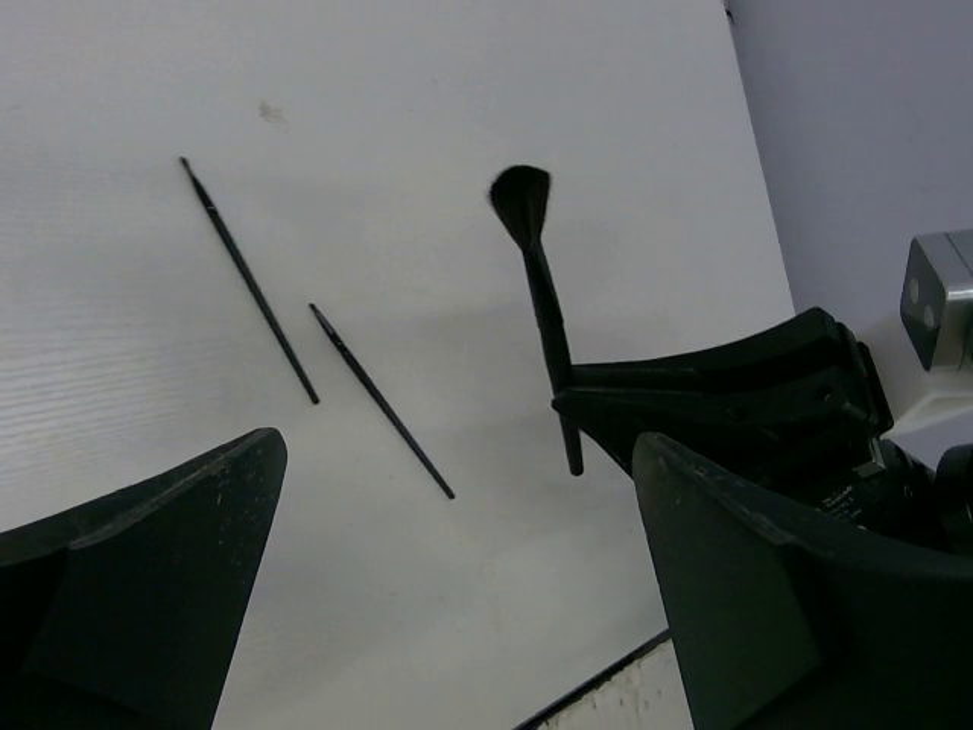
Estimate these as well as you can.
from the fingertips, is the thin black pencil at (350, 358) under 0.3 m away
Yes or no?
Yes.
